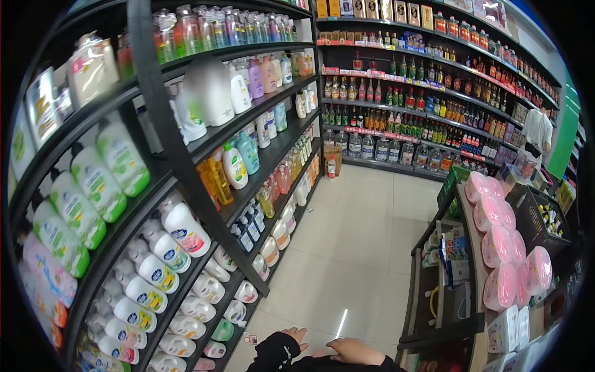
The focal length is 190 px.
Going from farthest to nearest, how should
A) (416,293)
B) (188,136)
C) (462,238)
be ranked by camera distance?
1. (416,293)
2. (462,238)
3. (188,136)

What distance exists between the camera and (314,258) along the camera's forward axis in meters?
1.460

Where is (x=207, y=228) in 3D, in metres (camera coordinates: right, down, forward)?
(-0.362, 0.155, 0.679)

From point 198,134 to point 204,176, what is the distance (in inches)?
7.32

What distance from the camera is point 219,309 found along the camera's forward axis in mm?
743

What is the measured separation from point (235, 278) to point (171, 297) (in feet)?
1.377

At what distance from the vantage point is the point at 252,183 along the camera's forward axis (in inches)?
37.02

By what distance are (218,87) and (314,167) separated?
1363mm

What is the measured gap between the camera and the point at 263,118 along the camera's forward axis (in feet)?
3.460

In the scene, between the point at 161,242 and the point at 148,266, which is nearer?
the point at 148,266

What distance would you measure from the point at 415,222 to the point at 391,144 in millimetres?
894

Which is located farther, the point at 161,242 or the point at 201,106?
the point at 201,106

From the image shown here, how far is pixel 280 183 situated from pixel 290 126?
481 mm

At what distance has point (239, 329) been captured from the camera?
3.086 feet

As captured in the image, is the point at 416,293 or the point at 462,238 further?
the point at 416,293

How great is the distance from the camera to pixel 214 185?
78.1cm

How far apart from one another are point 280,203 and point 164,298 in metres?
0.939

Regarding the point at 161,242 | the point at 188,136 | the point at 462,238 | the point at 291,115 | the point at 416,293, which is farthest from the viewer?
the point at 291,115

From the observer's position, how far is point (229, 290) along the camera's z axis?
824 millimetres

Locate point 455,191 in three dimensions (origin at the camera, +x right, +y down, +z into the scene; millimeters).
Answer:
(846, 15, 781)

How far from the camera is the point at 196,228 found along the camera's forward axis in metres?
0.595

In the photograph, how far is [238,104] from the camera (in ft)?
2.357

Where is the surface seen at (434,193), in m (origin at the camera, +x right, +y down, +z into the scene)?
(1.562, 0.050, 1.816)
